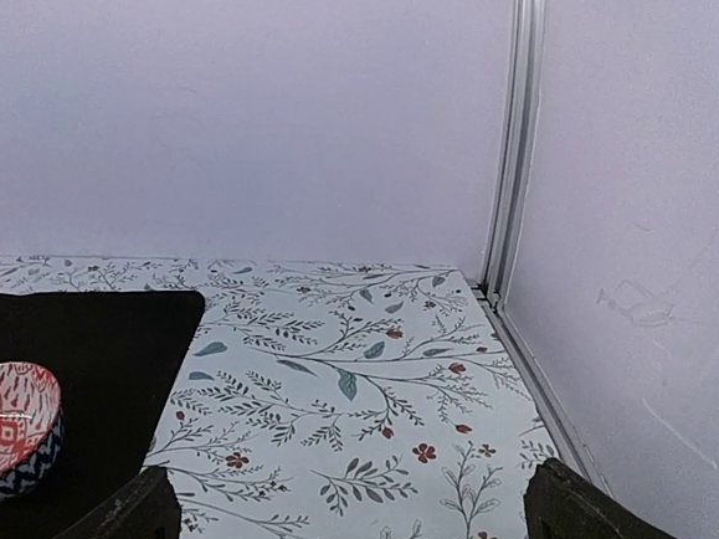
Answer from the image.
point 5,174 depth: 46.8 centimetres
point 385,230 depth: 53.8 centimetres
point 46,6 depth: 38.0 centimetres
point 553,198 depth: 42.1 centimetres
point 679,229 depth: 23.1 centimetres
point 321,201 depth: 51.9 centimetres
